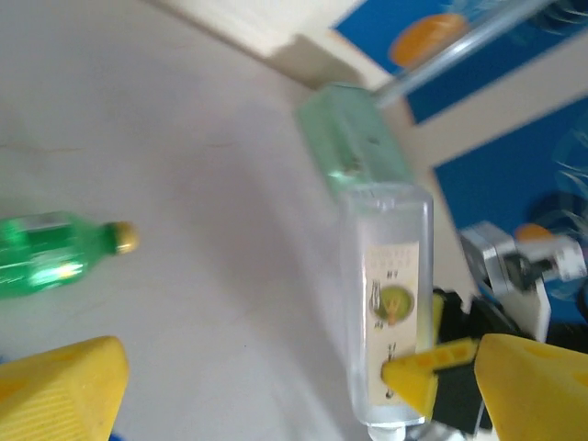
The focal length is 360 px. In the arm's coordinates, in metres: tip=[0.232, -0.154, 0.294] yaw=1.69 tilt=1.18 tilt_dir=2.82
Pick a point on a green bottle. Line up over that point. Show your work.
Green bottle: pixel (48, 250)
Spot straight below the gripper: (27, 407)
Error right in the picture ≈ -0.033 m, after correcting for the viewing angle (in raw pixels, the point is right of the landing spot)
Error up in the picture ≈ 0.099 m
Picture right, in the arm's axes = (cos(yaw), sin(yaw)) = (cos(1.69), sin(1.69)) = (-0.119, 0.993)
Picture up, in the arm's axes = (-sin(yaw), cos(yaw)) = (-0.993, -0.119)
Move = error right * picture right + error up * picture up = -0.033 * (-0.119, 0.993) + 0.099 * (-0.993, -0.119) = (-0.094, -0.045) m
New position = tip + move = (0.232, -0.154) + (-0.094, -0.045) = (0.138, -0.199) m
Length of the move = sqrt((-0.094)^2 + (-0.045)^2) = 0.104 m
Lined up to begin with (within 0.02 m)? 0.104 >= 0.02, so no
